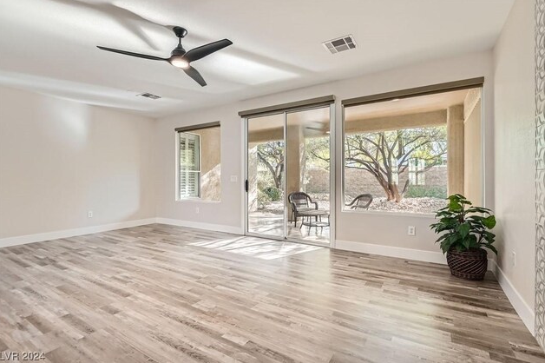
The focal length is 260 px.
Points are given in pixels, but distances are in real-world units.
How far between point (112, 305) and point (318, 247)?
291cm

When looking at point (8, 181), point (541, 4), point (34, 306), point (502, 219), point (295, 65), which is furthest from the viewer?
point (8, 181)

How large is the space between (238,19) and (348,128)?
2.39 m

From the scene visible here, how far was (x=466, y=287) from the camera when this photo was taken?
269cm

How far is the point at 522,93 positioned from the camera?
85.4 inches

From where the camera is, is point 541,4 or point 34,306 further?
point 34,306

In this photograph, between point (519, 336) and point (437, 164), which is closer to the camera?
point (519, 336)

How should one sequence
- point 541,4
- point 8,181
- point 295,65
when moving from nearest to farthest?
1. point 541,4
2. point 295,65
3. point 8,181

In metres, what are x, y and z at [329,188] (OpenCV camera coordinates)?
(0.94, 0.11, 4.33)

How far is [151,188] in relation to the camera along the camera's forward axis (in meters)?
6.75

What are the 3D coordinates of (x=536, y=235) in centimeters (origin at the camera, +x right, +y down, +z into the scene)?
(188, 39, 185)

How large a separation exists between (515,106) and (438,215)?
1346 millimetres

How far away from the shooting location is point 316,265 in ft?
11.2

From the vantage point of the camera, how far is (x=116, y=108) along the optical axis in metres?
5.81

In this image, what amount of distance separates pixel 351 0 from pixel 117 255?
14.1 feet

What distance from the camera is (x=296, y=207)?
15.7 ft

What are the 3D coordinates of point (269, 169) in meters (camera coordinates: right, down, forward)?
(-0.06, -0.23, 5.06)

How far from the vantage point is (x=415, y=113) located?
3770mm

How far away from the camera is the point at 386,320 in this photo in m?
2.07

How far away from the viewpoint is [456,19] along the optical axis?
2.53 m

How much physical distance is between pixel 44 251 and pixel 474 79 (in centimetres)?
659

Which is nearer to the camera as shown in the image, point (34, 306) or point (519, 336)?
point (519, 336)

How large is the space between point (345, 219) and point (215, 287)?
2.32m
